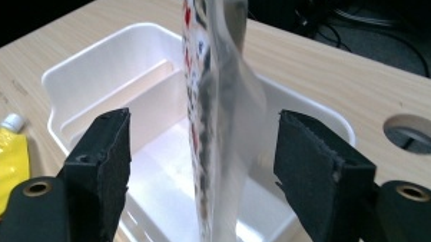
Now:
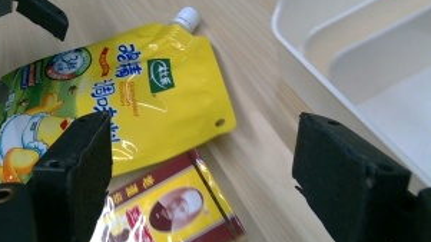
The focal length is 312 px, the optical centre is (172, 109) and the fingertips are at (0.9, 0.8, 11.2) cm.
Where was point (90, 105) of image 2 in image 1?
out of view
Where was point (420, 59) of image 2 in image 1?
[149, 131]
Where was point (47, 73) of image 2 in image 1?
out of view
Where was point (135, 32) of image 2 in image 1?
out of view
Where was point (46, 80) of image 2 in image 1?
out of view
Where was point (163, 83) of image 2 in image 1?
out of view
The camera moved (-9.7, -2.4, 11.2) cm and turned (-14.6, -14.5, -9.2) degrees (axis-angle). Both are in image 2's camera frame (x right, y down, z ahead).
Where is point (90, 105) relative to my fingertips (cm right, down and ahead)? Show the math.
Same point in image 1: out of view, so can't triangulate
Depth by eye ≈ 23.4 cm
Right of the camera = (x - centre x) * depth / focal length = (90 - 172) * 23.4 / 312 = -6.1 cm
Down from the camera = (y - centre y) * depth / focal length = (105 - 109) * 23.4 / 312 = -0.3 cm
From the fingertips = (right, down, depth) - fingertips = (-6.1, -0.3, 23.4) - (0.9, 0.8, 11.2) = (-7.0, -1.1, 12.2) cm
Would the fingertips close on that exact spot? no
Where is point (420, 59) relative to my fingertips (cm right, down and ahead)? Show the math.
Same point in image 1: (149, 131)
Lens distortion: small
Corrected for the turn = (149, 131) rotated by (14.6, 14.5, 9.2) degrees = (232, 53)
Disparity in x = 232 - 420 = -188 px
Pixels from centre = 232 - 172 = 60 px
Depth = (focal length * move right - pixels from centre * move ahead) / disparity = (312 * (-9.7) - 60 * 11.2) / (-188) = (-3026.4 - 672) / (-188) = -3698.4 / (-188) = 19.7 cm
Right of the camera = (x - centre x) * depth / focal length = (420 - 172) * 19.7 / 312 = 15.7 cm
Down from the camera = (y - centre y) * depth / focal length = (59 - 109) * 19.7 / 312 = -3.2 cm
From the fingertips = (right, down, depth) - fingertips = (15.7, -3.2, 19.7) - (0.9, 0.8, 11.2) = (14.8, -4.0, 8.5) cm
Would the fingertips close on that exact spot? no
